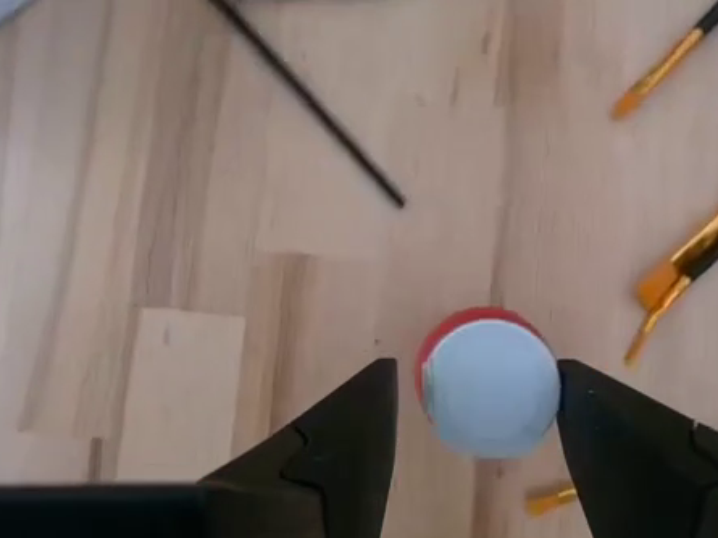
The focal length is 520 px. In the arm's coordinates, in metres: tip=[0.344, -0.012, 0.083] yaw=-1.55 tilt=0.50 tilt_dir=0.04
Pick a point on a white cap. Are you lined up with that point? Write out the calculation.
White cap: at (488, 388)
Where the gripper would land: (480, 386)
Gap right in the image ≈ 0.001 m
Gap up in the image ≈ 0.000 m
Image right, in the arm's axes = (cos(yaw), sin(yaw)) = (cos(-1.55), sin(-1.55)) = (0.021, -1.000)
Image up, in the arm's axes = (-sin(yaw), cos(yaw)) = (1.000, 0.021)
Move = gap right * image right + gap up * image up = 0.001 * (0.021, -1.000) + 0.000 * (1.000, 0.021) = (0.000, -0.001) m
Goal = tip + move = (0.344, -0.012) + (0.000, -0.001) = (0.344, -0.013) m
Distance to move = sqrt(0.000^2 + (-0.001)^2) = 0.001 m
Lined up (within 0.02 m)? 0.001 < 0.02, so yes
